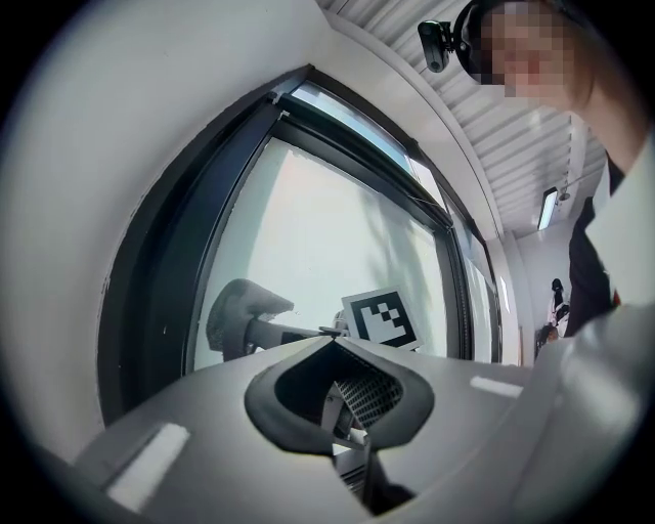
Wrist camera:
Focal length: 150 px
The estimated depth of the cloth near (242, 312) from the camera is 14.9 cm.
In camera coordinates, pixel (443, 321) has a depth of 53.7 cm.
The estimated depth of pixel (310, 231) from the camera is 32.2 cm.
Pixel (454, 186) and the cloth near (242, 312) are 213.9 cm apart.
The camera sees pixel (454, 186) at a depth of 136.6 cm.
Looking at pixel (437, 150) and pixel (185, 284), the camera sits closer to pixel (185, 284).
